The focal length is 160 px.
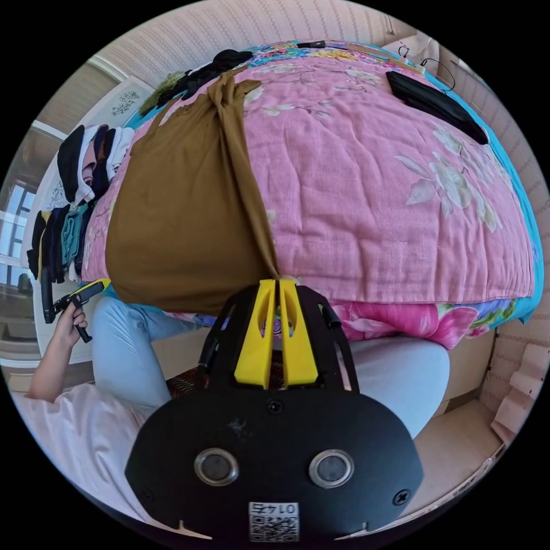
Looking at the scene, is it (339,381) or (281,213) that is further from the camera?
(281,213)

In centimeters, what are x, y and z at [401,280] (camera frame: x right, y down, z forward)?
(12.6, 0.0, 13.4)

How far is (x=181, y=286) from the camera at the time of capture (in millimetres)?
203

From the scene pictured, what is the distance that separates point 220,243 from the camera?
0.178 meters

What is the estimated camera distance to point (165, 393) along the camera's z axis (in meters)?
0.245

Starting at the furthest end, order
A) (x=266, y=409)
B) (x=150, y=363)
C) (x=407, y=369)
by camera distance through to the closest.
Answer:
(x=150, y=363), (x=407, y=369), (x=266, y=409)

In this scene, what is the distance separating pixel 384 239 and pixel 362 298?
2.48 inches

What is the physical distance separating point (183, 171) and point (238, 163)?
0.418 ft

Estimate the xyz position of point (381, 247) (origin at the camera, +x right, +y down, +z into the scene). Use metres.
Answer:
(0.101, -0.032, 0.134)

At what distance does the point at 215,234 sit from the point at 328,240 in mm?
129

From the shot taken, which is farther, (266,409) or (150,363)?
(150,363)

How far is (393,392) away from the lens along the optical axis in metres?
0.116

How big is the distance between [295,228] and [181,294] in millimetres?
179

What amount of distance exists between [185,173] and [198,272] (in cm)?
17.3

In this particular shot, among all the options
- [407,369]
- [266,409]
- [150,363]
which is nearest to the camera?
[266,409]

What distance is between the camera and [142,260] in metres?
0.212

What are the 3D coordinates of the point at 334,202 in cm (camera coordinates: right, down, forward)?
(5.9, -7.8, 14.5)

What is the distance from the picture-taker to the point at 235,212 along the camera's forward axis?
17.4cm

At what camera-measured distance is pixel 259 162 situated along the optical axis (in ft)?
0.569

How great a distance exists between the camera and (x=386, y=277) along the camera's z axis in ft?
0.449

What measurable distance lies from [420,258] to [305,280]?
126 mm

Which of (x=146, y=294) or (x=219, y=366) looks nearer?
(x=219, y=366)

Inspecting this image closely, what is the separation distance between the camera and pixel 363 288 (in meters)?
0.148
